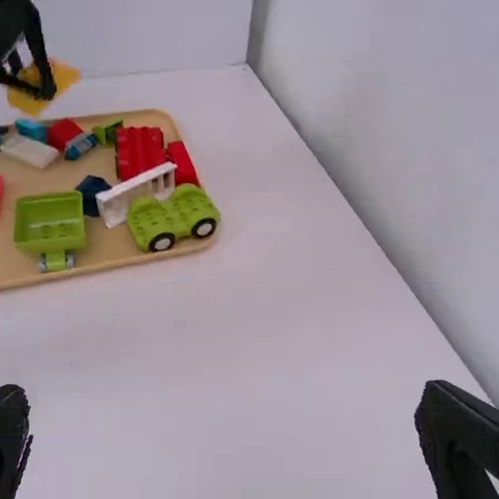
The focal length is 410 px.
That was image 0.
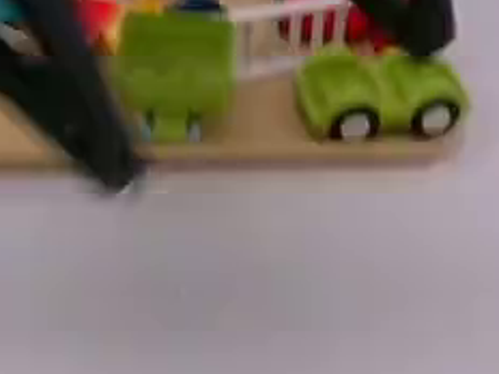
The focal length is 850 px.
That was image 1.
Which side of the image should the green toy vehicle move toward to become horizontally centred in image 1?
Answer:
left
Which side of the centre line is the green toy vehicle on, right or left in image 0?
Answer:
left
